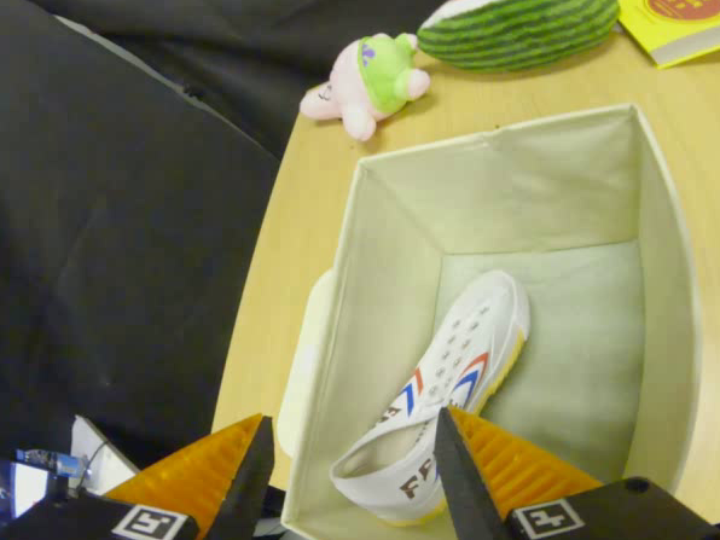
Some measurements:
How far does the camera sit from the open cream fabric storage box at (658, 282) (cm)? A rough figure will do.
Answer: 20 cm
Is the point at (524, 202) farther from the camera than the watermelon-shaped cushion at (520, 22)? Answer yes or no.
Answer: No
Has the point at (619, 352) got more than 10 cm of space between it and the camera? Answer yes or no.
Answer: Yes
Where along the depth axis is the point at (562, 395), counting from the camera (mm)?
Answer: 284 mm
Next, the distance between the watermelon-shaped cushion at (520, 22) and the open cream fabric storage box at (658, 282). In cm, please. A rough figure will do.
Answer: 38 cm
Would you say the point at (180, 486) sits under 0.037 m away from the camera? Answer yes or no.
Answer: No
